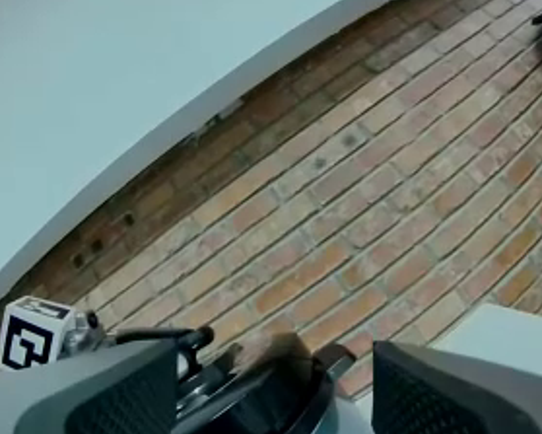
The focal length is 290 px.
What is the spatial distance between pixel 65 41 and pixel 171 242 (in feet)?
2.029

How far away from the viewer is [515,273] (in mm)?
514

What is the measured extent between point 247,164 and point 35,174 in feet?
1.671

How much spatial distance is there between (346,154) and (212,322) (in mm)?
464

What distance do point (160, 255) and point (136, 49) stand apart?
1.577ft

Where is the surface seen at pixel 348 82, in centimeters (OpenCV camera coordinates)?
(18.4, -31.5, 64.0)

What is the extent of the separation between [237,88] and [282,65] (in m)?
0.120

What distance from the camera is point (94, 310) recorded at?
669mm

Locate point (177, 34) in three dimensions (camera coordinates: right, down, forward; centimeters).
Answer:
(-20.8, -40.6, 57.0)

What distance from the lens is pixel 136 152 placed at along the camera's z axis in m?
0.580

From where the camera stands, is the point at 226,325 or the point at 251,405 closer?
the point at 251,405

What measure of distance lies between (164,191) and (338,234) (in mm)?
417

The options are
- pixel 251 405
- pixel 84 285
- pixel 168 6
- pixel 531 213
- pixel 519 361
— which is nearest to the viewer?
pixel 251 405

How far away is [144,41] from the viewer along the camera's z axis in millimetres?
578

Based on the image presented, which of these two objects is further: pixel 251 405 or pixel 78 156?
pixel 78 156

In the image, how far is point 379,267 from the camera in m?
0.571

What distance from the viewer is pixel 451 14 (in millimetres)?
620

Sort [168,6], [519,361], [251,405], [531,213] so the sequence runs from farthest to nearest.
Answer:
[168,6] > [531,213] > [519,361] > [251,405]

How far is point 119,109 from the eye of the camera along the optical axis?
0.566 m

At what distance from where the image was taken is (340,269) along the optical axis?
0.585 m

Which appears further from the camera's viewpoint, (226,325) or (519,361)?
(226,325)

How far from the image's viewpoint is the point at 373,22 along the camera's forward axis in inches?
25.69

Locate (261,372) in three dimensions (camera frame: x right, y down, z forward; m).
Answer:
(-0.007, 0.121, 0.214)
